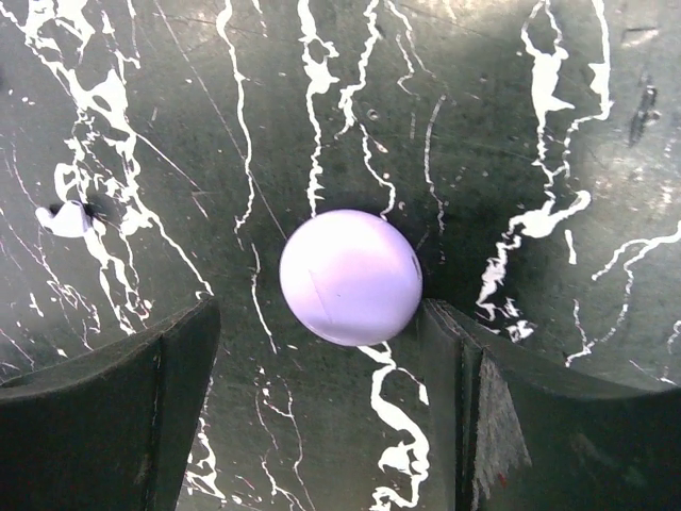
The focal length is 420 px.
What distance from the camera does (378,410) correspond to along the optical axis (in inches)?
7.23

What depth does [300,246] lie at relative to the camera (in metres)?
0.14

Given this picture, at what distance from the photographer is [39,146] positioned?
186 millimetres

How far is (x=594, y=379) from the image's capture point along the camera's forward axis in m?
0.08

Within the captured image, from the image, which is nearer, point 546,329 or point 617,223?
point 617,223

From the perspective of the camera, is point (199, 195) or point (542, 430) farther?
point (199, 195)

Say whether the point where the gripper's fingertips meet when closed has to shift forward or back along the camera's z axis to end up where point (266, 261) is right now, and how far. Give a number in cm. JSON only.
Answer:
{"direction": "forward", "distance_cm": 2.0}

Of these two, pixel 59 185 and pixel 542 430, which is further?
pixel 59 185

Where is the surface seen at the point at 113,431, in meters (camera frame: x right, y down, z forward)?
(-0.042, 0.032, 0.076)

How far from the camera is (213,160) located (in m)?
0.16

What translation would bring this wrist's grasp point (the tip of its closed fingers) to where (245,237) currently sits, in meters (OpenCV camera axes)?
(-0.030, -0.025, 0.018)

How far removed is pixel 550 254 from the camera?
0.13 metres

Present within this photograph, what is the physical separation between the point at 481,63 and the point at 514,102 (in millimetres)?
14

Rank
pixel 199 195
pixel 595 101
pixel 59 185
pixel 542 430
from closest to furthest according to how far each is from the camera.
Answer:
pixel 542 430
pixel 595 101
pixel 199 195
pixel 59 185

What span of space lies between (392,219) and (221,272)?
8.1 centimetres

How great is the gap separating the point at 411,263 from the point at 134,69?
0.12 meters

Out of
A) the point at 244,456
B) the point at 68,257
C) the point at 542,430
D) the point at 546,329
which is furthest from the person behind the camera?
the point at 244,456

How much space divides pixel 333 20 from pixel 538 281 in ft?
0.34

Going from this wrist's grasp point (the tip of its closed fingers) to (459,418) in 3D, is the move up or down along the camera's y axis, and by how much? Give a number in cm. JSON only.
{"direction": "down", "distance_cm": 2.3}

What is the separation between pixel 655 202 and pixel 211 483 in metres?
0.28

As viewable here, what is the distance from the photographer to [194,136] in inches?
6.12

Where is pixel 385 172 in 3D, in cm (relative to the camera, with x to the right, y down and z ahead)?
(1.4, -2.8, 13.6)

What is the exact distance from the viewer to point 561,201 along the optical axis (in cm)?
12.1

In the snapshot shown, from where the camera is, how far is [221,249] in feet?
0.57

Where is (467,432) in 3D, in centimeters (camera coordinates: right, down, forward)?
(3.0, 4.1, 9.9)

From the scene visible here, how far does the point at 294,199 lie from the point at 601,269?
0.337 ft

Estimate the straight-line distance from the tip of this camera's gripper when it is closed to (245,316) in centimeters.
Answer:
5.2
